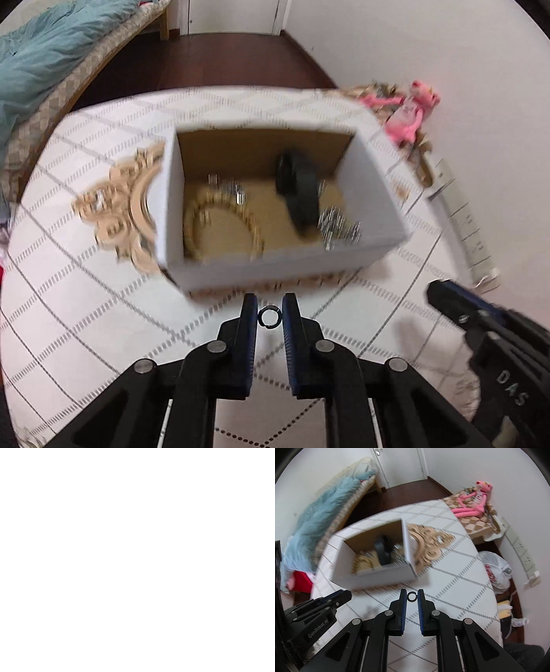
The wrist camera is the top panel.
What depth does the camera see the open cardboard box at pixel [266, 269] at, in cm?
=> 15.9 centimetres
What depth does the camera see the quilted white bench at pixel [82, 316] at, in cm?
=> 15.0 centimetres
What depth does the camera see the spot at pixel [323, 193] at, in cm?
=> 26.2 centimetres
What depth does the camera see the spot at pixel [282, 107] at, in cm?
=> 33.7 centimetres
